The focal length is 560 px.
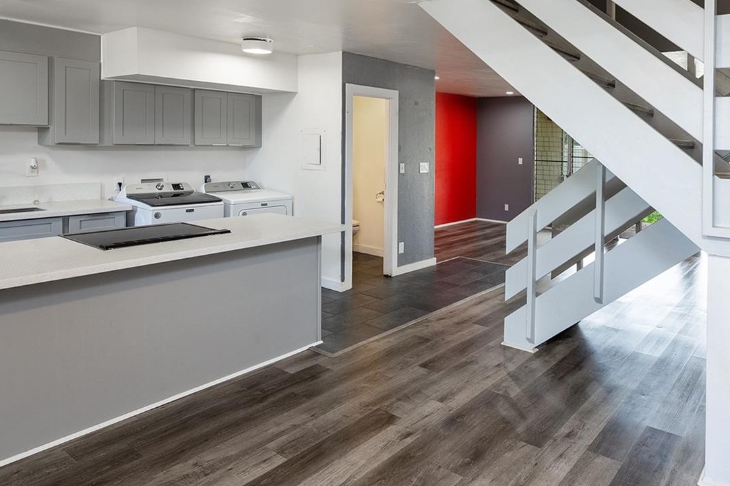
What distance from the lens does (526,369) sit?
3561 mm

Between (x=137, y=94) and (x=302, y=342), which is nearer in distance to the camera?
(x=302, y=342)

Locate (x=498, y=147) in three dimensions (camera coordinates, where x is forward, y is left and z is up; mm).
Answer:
(9783, -2388, 1704)

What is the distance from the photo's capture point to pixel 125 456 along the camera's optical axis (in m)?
2.73

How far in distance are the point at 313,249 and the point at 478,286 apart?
231cm

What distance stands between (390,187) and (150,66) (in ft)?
8.22

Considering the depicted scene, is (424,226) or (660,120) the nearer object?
(660,120)

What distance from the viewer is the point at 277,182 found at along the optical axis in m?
6.34

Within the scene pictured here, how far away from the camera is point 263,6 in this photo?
12.5 feet

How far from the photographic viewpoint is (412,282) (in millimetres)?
5899

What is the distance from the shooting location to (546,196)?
12.9 ft

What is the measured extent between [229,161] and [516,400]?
4.56m

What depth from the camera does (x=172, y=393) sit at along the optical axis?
3322mm

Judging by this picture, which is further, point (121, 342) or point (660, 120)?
point (660, 120)

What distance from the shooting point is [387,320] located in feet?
15.2

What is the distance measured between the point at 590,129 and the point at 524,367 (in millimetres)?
1667

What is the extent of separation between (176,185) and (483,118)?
5.89m

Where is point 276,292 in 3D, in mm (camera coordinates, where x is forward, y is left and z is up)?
(3812, 568, -324)

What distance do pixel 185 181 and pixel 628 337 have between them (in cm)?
464

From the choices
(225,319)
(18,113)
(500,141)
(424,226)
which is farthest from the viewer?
(500,141)

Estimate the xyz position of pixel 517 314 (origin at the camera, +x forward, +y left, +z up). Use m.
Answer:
(3.97, -1.11, -0.52)

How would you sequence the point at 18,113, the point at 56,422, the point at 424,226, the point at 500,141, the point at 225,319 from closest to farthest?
the point at 56,422, the point at 225,319, the point at 18,113, the point at 424,226, the point at 500,141

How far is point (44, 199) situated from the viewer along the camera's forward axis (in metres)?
5.26
